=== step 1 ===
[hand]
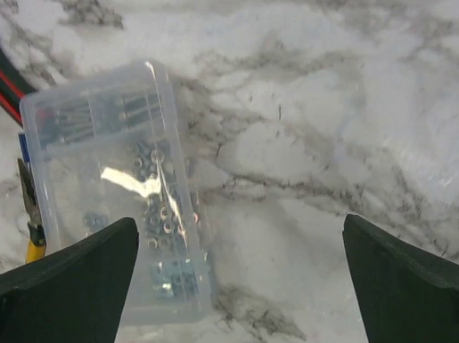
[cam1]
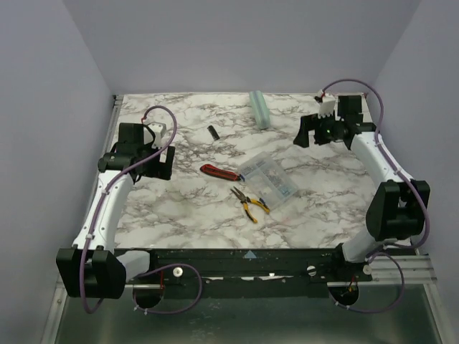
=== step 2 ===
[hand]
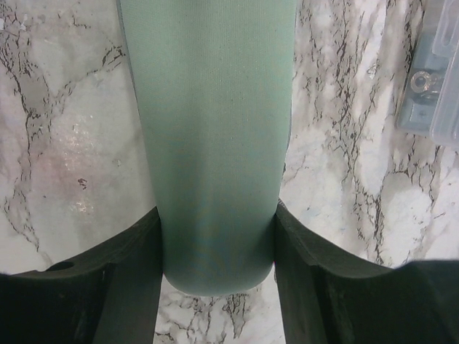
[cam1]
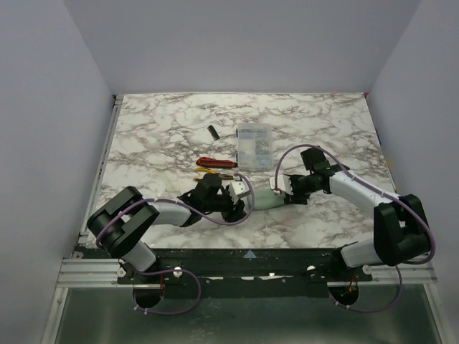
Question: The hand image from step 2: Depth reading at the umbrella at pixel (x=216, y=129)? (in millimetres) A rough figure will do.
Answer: 112 mm

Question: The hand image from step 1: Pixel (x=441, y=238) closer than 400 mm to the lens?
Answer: yes

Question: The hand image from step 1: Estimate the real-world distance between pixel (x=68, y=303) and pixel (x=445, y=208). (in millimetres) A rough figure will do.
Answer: 244 mm

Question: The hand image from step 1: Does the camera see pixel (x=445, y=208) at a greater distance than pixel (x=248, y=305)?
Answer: no

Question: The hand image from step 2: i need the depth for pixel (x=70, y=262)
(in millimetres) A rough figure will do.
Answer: 79 mm

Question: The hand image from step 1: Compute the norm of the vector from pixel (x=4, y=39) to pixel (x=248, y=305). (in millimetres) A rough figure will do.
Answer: 350 mm

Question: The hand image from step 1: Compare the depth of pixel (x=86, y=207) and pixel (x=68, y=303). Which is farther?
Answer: pixel (x=86, y=207)

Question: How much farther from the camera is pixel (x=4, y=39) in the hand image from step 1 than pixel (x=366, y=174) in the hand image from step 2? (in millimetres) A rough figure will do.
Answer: 166 mm

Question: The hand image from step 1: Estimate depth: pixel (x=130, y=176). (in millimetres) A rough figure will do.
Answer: 324 mm

